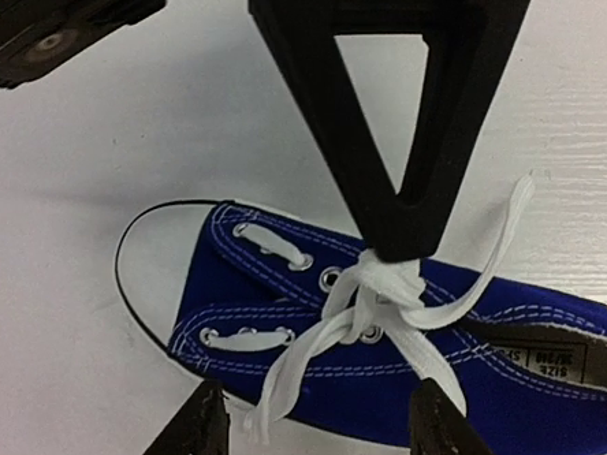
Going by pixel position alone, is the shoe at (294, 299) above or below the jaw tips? Above.
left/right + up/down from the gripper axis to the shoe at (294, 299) Left 1.1 cm; down 3.2 cm.
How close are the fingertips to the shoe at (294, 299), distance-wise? Approximately 7.5 cm.
